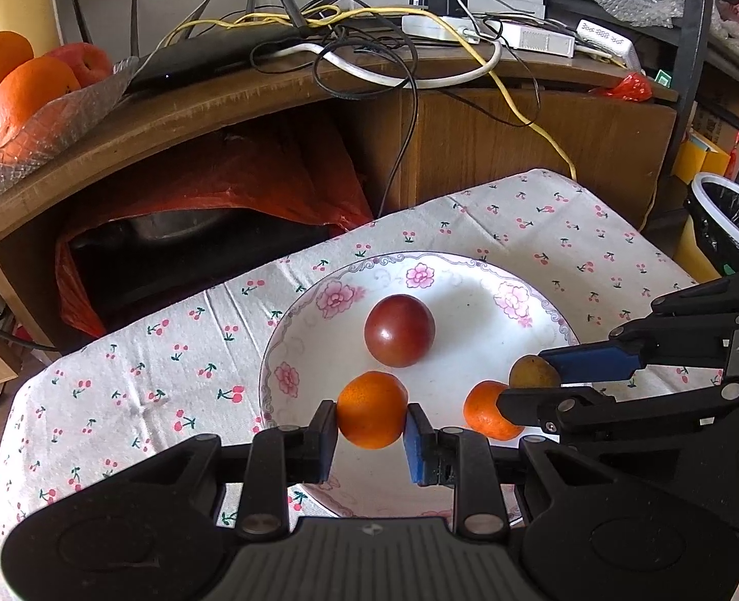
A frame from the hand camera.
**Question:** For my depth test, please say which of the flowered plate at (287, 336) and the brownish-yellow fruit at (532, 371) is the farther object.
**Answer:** Comparing the brownish-yellow fruit at (532, 371) and the flowered plate at (287, 336), the more distant object is the flowered plate.

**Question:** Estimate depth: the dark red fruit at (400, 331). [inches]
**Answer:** Looking through the camera, the dark red fruit at (400, 331) is about 8.1 in away.

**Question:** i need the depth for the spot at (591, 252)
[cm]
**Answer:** The spot at (591, 252) appears at a camera distance of 29.9 cm.

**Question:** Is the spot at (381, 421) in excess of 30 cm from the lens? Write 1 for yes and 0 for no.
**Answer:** 0

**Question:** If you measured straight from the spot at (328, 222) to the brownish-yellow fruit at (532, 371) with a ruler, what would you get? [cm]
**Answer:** The straight-line distance between the spot at (328, 222) and the brownish-yellow fruit at (532, 371) is 26.2 cm.

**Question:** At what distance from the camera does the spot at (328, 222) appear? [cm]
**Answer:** Along the camera's viewing axis, the spot at (328, 222) is 36.7 cm out.

